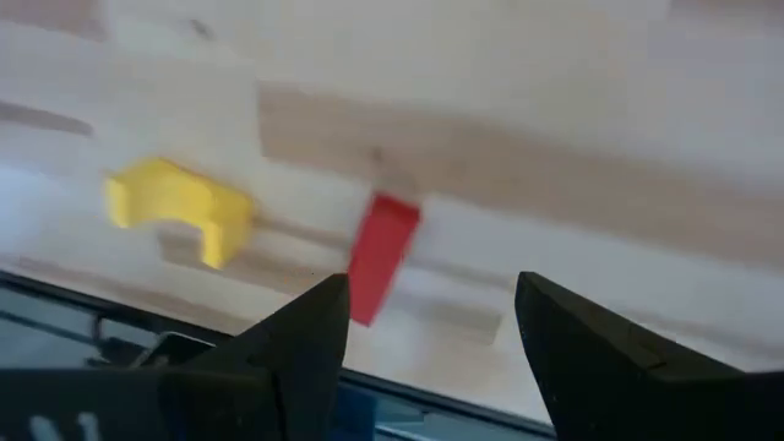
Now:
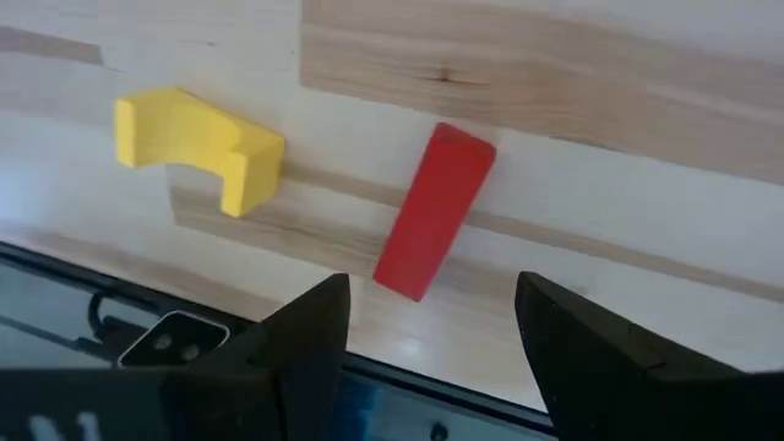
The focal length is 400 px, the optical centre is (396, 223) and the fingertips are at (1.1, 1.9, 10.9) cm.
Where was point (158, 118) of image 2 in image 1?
[145, 186]
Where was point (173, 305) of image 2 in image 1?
[167, 326]
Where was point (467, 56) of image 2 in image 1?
[392, 142]
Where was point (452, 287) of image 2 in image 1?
[397, 313]
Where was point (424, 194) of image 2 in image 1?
[369, 242]
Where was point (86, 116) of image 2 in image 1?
[79, 176]
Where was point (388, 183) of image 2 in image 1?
[337, 233]
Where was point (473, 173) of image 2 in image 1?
[404, 228]
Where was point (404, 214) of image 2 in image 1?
[354, 257]
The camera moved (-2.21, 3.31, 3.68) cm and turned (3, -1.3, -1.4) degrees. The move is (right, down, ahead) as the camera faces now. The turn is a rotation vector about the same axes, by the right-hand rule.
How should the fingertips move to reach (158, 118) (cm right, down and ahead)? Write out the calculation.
Same point in image 1: (145, 186)
Lens distortion: small
With the camera's turn undone = (145, 186) rotated by (-3, 1.3, 1.4) degrees = (159, 202)
Parallax in y = 202 - 118 = 84 px
Pixels from centre = 202 - 223 = -21 px
Depth = (focal length · move down - pixels from centre · move ahead) / parallax = (400 · 3.31 - (-21) · 3.68) / 84 = (1324 - (-77.28)) / 84 = 1401.28 / 84 = 16.7 cm
Right of the camera ≈ -10.1 cm
Down from the camera ≈ -4.4 cm
From the fingertips = (right, down, depth) - fingertips = (-10.1, -4.4, 16.7) - (1.1, 1.9, 10.9) = (-11.2, -6.3, 5.8) cm
Between the fingers? no
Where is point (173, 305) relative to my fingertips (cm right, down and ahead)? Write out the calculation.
Same point in image 1: (167, 326)
Lens distortion: small
With the camera's turn undone = (167, 326) rotated by (-3, 1.3, 1.4) degrees = (173, 342)
Parallax in y = 342 - 305 = 37 px
Pixels from centre = 342 - 223 = 119 px
Depth = (focal length · move down - pixels from centre · move ahead) / parallax = (400 · 3.31 - 119 · 3.68) / 37 = (1324 - 437.92) / 37 = 886.08 / 37 = 23.9 cm
Right of the camera ≈ -13.5 cm
Down from the camera ≈ 5.0 cm
From the fingertips = (right, down, depth) - fingertips = (-13.5, 5.0, 23.9) - (1.1, 1.9, 10.9) = (-14.6, 3.1, 13.0) cm
Between the fingers? no
